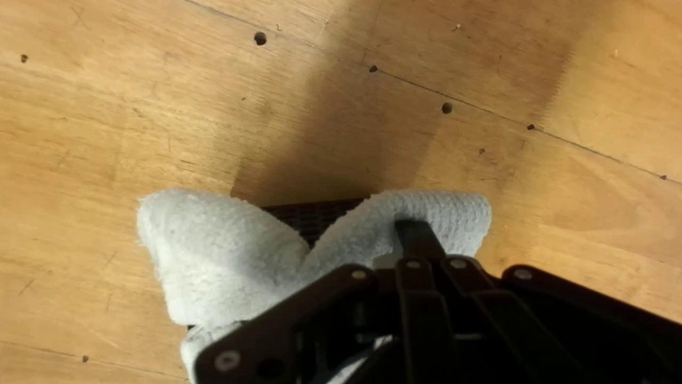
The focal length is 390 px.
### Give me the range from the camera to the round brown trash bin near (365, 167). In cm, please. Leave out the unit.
round brown trash bin not visible

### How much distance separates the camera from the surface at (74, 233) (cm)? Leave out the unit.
31.2

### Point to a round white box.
no round white box visible

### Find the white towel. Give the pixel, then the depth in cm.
(213, 250), 16.6 cm

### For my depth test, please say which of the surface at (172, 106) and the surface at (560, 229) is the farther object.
surface at (560, 229)

